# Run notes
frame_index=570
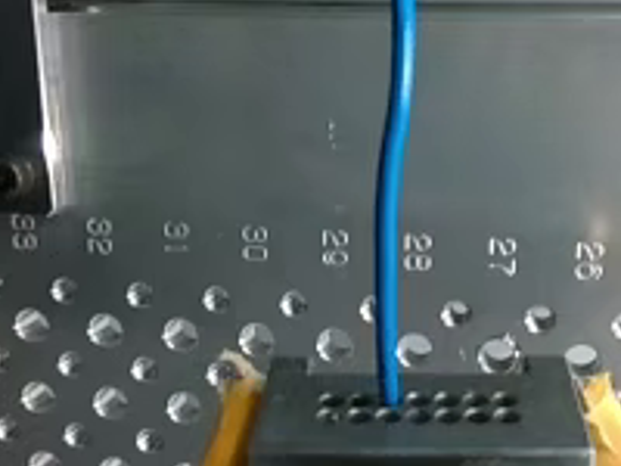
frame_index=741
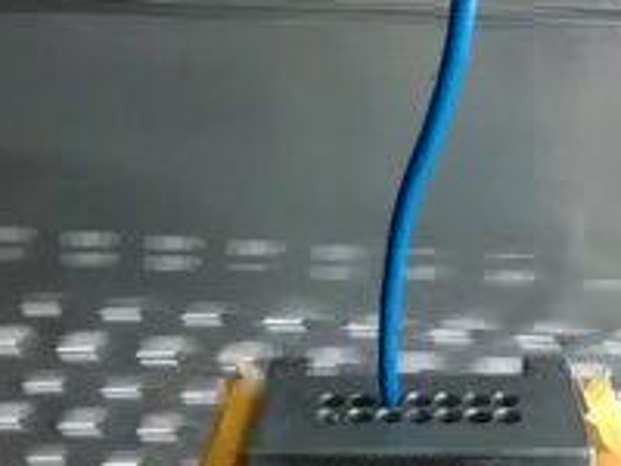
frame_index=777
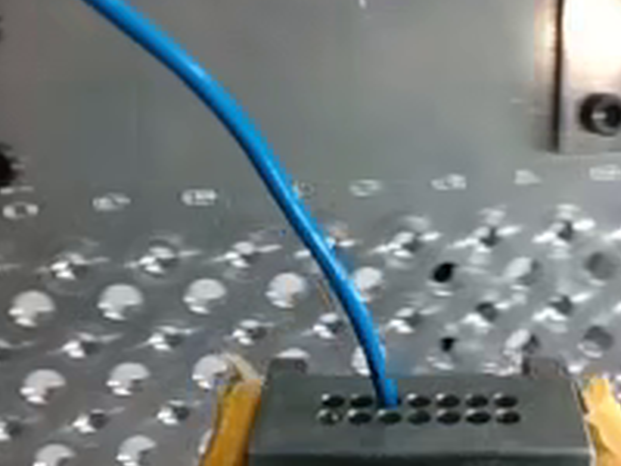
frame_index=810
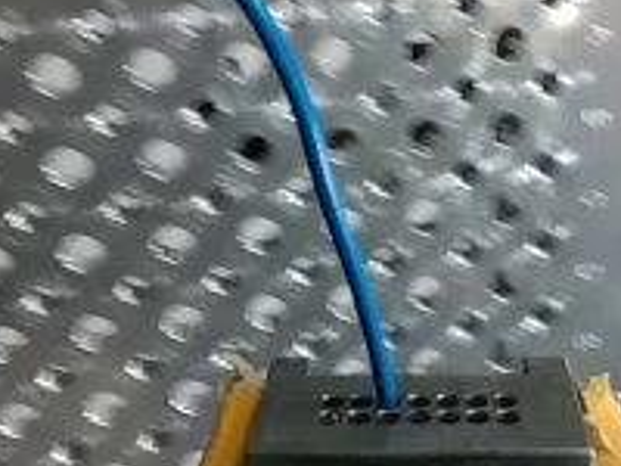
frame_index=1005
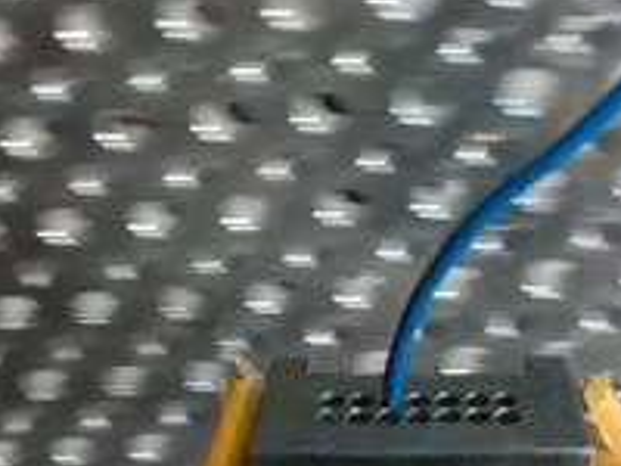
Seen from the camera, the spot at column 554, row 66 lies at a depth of 17.0 centimetres.
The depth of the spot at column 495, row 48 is 17.0 centimetres.
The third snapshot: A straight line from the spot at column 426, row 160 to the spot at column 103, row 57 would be 7.7 centimetres long.
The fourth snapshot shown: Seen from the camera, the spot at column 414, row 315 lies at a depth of 23.1 centimetres.
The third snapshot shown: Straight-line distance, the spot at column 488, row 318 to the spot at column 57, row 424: 11.1 centimetres.
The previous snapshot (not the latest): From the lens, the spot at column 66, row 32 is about 20.4 centimetres away.
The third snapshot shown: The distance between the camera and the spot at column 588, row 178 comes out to 22.8 centimetres.
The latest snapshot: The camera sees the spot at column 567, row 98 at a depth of 17.2 centimetres.
